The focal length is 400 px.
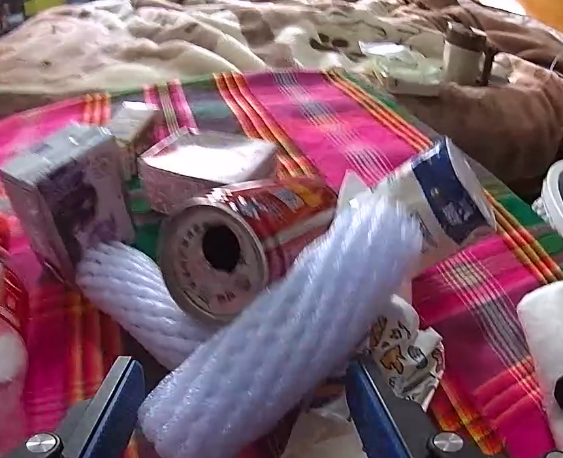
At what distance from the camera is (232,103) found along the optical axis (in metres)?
0.368

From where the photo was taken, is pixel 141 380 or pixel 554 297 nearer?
pixel 141 380

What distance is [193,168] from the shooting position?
0.220 meters

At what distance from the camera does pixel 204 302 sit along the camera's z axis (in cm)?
14.6

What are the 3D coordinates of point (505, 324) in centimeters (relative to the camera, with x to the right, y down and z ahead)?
(12.2, 4.9, 18.9)

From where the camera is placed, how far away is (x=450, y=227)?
16.4 centimetres

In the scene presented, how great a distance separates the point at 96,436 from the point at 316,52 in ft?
2.508

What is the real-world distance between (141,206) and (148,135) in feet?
0.220

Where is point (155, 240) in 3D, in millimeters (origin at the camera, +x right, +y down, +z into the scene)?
(-72, 6, 223)

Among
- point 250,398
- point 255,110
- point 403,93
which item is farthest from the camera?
point 403,93

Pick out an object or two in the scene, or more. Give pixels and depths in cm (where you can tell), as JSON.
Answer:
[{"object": "purple carton", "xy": [70, 199], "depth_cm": 16.3}, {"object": "pink box", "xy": [207, 166], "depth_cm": 22.1}, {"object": "red can", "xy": [240, 238], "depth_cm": 13.3}, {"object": "pale blue foam net sleeve", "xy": [279, 330]}]

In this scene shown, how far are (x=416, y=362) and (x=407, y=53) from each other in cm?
60.5

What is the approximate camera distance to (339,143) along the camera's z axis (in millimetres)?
319

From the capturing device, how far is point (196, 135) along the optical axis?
0.842 ft

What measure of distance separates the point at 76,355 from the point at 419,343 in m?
0.152

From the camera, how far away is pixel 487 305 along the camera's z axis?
0.199m

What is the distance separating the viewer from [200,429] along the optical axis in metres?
0.099

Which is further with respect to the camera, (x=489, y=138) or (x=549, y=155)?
(x=549, y=155)
